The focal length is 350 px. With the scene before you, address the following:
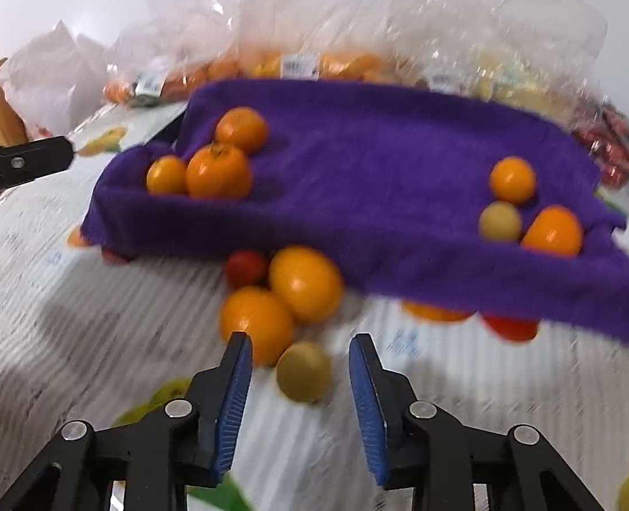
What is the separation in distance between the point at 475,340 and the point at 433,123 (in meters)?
0.22

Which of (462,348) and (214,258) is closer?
(462,348)

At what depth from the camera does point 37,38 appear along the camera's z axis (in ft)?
1.18

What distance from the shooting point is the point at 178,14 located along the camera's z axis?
28.6 centimetres

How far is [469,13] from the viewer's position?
0.24 m

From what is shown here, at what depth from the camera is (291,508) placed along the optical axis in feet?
0.36

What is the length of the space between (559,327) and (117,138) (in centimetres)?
43.5

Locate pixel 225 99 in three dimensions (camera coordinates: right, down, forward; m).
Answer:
(-0.089, -0.156, 0.321)

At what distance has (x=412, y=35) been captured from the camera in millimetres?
291

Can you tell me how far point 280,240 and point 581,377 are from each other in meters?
0.18

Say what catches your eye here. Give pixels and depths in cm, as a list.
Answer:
- towel (368, 163): 26.2 cm
- yellow-green fruit (303, 371): 13.6 cm
- small red fruit (246, 266): 17.4 cm

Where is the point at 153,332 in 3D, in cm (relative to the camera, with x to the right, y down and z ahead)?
(-8.5, 4.1, 17.0)

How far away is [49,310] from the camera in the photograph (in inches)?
7.04

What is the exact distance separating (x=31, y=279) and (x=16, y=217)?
11.9 centimetres

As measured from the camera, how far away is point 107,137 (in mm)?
345

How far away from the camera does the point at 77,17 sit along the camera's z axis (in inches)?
18.15

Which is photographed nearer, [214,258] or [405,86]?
[214,258]

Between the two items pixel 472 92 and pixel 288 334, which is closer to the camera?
pixel 288 334
